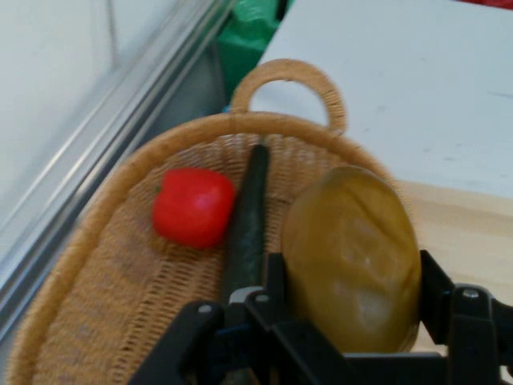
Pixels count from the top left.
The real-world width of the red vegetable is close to six centimetres.
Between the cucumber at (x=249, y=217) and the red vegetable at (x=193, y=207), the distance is five centimetres.
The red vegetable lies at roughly forty centimetres from the camera.
